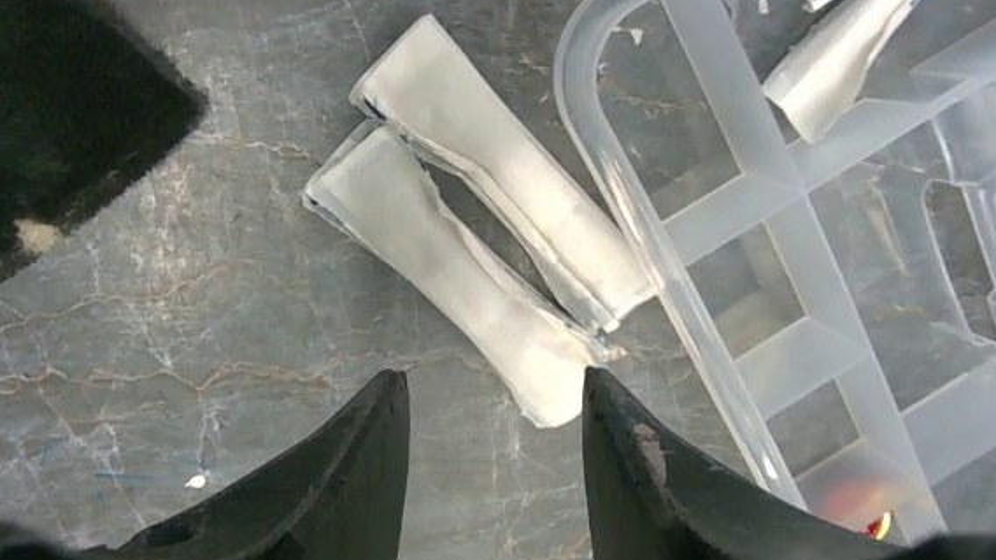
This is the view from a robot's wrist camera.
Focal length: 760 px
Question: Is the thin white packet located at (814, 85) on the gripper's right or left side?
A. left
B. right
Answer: B.

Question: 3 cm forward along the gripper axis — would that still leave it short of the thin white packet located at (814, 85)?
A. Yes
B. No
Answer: A.

